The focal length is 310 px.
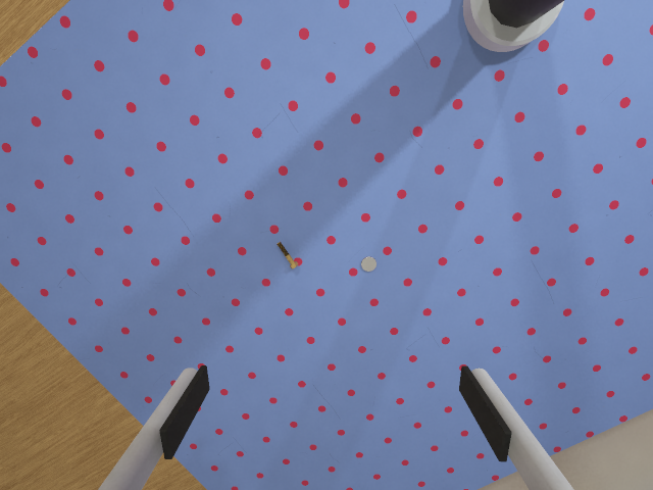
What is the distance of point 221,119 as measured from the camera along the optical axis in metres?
0.339

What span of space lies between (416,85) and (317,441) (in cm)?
48.7

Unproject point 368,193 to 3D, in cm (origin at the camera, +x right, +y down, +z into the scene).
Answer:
(4.9, -6.0, 35.7)

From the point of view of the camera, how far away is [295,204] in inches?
14.24

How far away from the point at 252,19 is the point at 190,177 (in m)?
0.177

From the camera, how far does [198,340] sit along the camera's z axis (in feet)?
1.345

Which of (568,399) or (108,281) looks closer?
(108,281)

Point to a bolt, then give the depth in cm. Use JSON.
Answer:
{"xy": [288, 255], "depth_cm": 37.0}

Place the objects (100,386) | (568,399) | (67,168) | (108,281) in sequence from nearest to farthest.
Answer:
(67,168), (108,281), (568,399), (100,386)

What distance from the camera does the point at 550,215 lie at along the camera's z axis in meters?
0.361

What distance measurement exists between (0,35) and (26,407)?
1295 mm

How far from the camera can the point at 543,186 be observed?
0.352 metres

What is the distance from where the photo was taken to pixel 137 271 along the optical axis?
386 millimetres

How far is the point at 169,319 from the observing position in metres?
0.402

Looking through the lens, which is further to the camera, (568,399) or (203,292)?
(568,399)

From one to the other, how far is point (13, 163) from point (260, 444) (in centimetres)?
48.0

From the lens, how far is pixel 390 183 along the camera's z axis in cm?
35.4

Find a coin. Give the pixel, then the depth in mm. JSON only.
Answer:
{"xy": [368, 263], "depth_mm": 377}

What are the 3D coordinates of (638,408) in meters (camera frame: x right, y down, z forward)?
(0.434, 0.228, 0.427)
